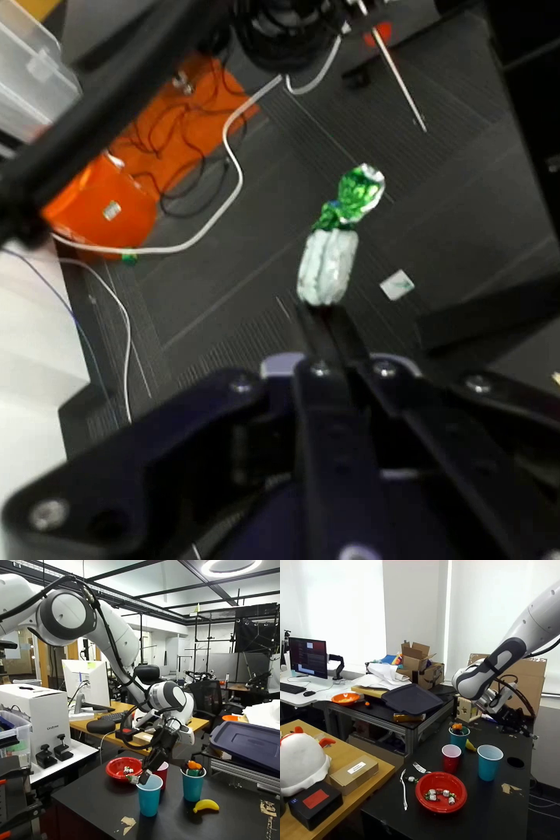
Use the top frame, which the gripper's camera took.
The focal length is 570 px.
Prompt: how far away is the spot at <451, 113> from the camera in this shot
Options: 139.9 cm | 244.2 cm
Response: 139.9 cm

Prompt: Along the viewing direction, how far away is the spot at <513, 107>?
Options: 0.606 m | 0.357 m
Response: 0.606 m

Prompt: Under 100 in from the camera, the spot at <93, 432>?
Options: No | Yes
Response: Yes

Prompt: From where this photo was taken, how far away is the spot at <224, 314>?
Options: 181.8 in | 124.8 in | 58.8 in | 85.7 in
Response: 58.8 in

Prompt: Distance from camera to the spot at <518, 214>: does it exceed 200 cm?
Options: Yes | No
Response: No

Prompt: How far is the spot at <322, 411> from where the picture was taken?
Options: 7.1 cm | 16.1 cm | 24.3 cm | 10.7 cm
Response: 10.7 cm

